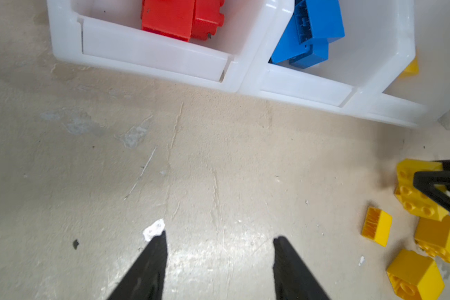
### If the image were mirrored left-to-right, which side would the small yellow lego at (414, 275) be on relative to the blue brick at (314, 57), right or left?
Left.

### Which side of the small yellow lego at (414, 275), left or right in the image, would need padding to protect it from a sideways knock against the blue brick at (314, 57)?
Left.

